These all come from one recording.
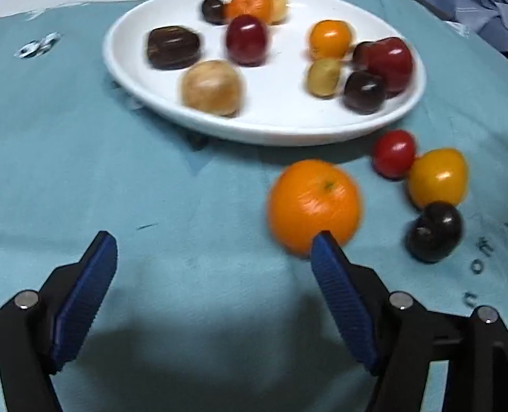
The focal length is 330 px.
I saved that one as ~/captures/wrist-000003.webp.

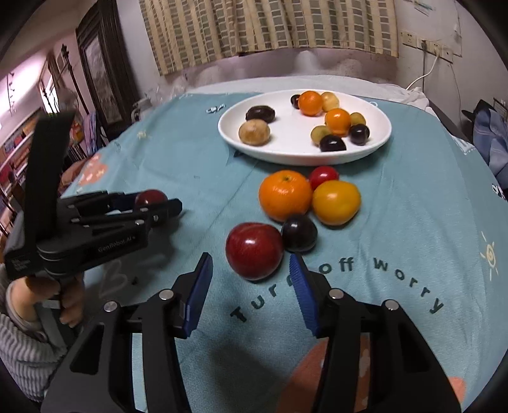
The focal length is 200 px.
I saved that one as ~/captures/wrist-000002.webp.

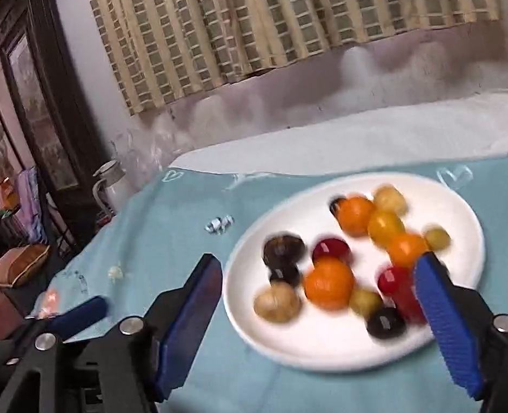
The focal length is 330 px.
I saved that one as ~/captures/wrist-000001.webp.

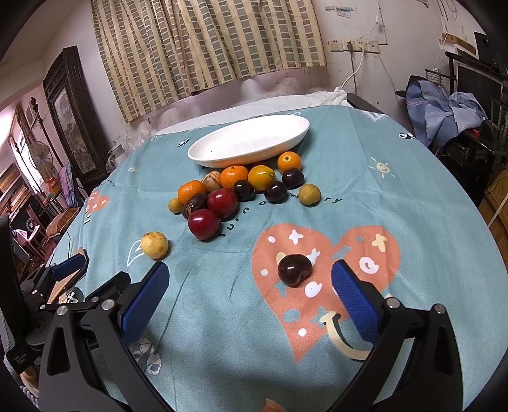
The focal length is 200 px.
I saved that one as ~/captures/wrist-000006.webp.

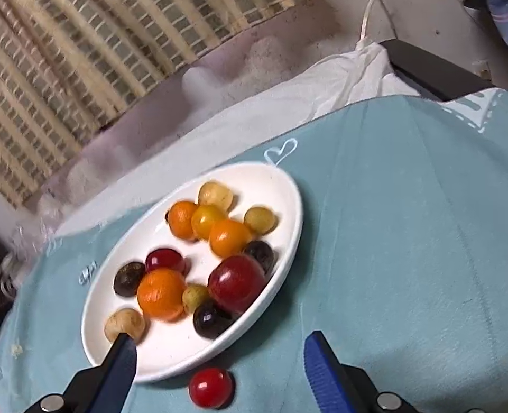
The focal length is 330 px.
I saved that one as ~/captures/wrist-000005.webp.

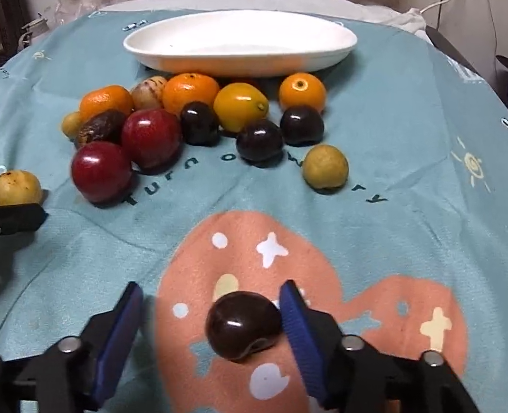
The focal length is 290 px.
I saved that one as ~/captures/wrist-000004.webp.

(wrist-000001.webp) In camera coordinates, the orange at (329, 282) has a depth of 27.4 centimeters.
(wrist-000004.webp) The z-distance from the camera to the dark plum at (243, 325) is 10.4 centimeters.
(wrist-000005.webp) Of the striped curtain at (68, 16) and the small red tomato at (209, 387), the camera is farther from the striped curtain.
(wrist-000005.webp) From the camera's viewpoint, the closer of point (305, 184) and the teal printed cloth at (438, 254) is the teal printed cloth at (438, 254).
